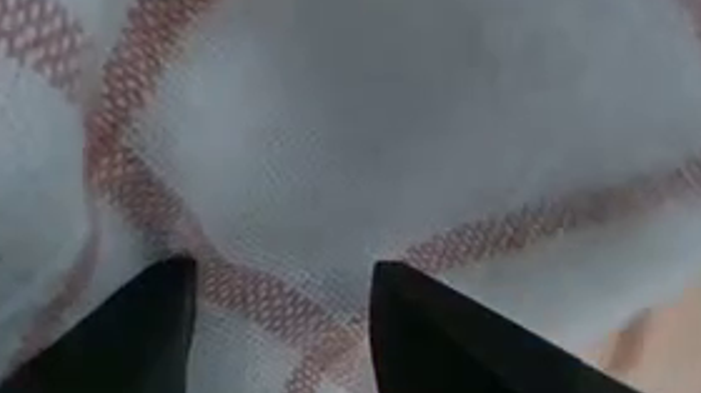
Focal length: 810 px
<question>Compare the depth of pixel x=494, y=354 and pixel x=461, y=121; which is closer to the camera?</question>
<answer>pixel x=494, y=354</answer>
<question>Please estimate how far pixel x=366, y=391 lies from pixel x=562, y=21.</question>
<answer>approximately 6.8cm</answer>
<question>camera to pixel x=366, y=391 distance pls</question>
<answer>approximately 13.1cm</answer>
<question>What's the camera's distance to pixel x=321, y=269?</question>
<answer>approximately 12.6cm</answer>
